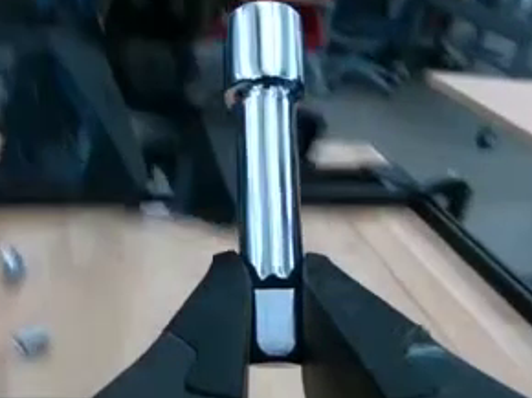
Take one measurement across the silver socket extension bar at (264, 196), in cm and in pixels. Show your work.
Actual size: about 6.6 cm
Edge pixels: (264, 2), (264, 351)
Size in the image = 351 - 2 = 349 px
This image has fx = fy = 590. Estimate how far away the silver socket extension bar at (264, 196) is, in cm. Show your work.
Depth = focal length * actual size / size in the image = 590 * 6.6 / 349 = 11.2 cm
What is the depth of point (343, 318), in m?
0.078
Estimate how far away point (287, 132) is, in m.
0.109
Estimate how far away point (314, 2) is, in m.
3.760
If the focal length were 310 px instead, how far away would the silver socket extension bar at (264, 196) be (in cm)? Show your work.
Depth = focal length * actual size / size in the image = 310 * 6.6 / 349 = 5.9 cm
